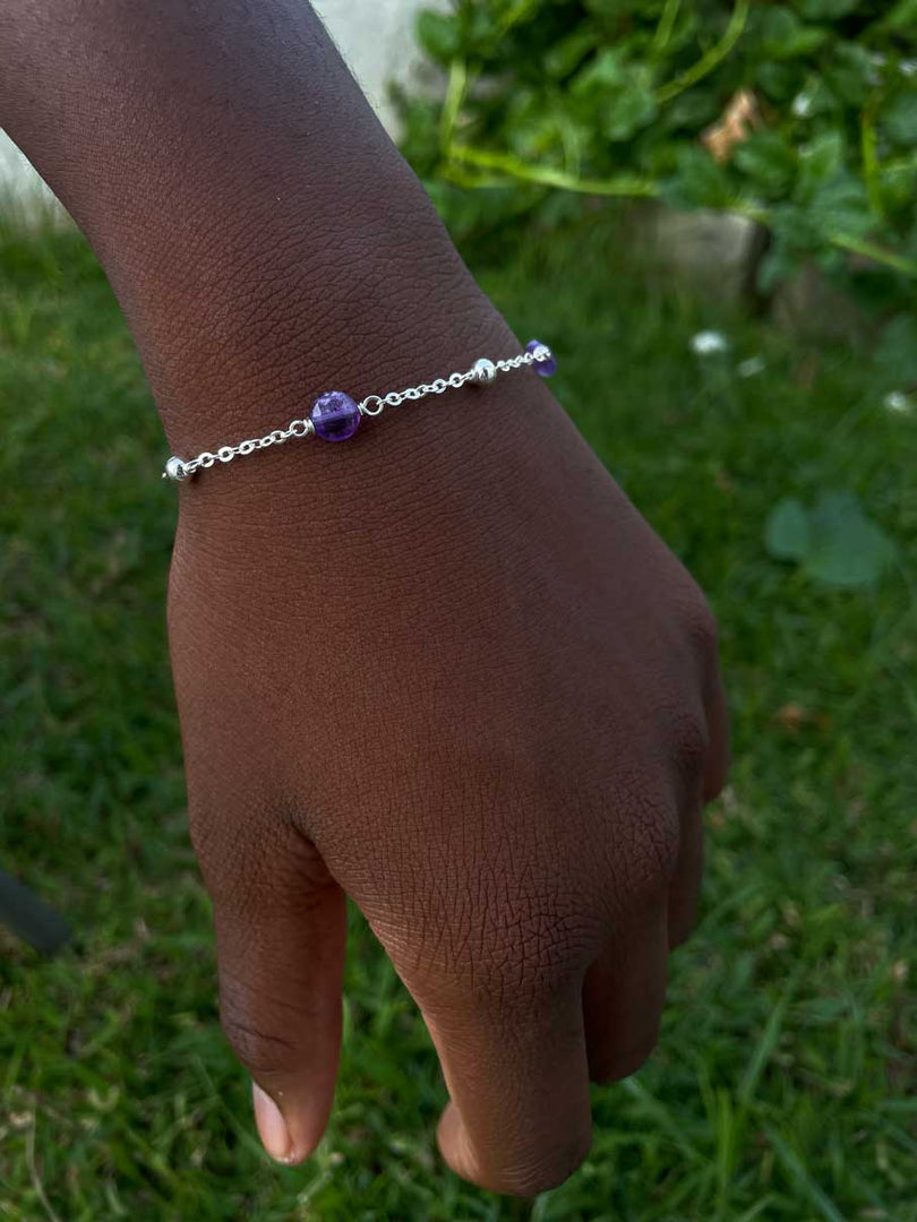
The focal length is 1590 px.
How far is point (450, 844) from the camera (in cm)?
22.6
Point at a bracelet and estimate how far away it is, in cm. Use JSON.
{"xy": [350, 413], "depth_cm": 22.4}
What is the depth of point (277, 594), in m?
0.23
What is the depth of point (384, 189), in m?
0.23
